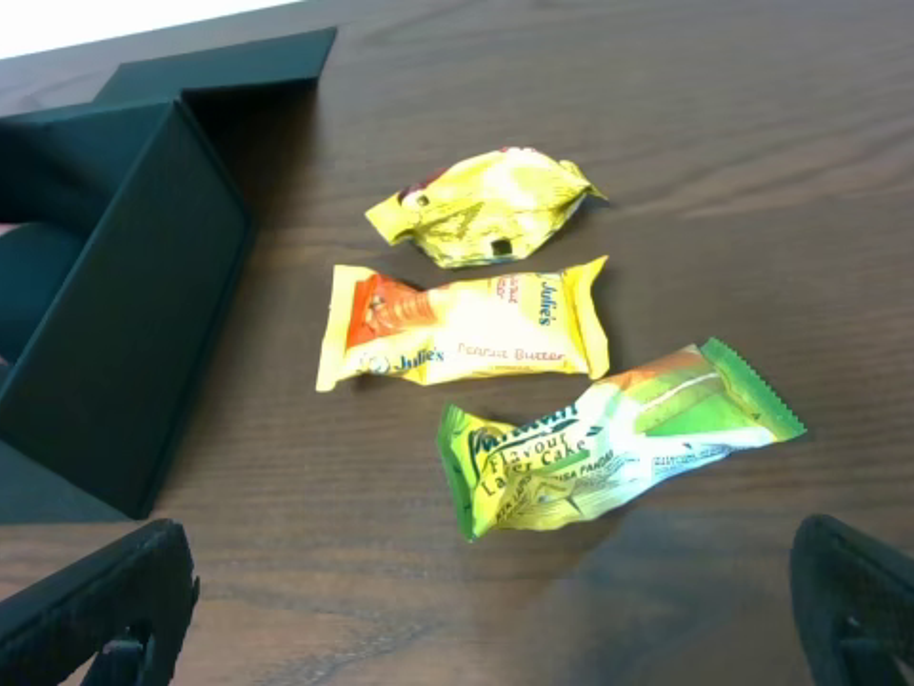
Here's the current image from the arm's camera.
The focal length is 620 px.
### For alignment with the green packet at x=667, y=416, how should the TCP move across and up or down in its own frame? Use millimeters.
Right: 62 mm, down: 39 mm.

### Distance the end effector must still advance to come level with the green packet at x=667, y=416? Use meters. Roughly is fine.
Approximately 0.11 m.

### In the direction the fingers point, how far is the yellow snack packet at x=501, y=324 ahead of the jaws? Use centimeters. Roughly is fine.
Approximately 16 cm.

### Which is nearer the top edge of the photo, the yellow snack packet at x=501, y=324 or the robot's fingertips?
The yellow snack packet at x=501, y=324.

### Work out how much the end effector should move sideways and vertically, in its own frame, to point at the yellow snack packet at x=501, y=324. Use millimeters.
Right: 7 mm, down: 28 mm.

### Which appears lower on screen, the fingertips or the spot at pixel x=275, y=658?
The spot at pixel x=275, y=658.

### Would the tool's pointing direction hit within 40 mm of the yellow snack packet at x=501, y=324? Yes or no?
Yes.

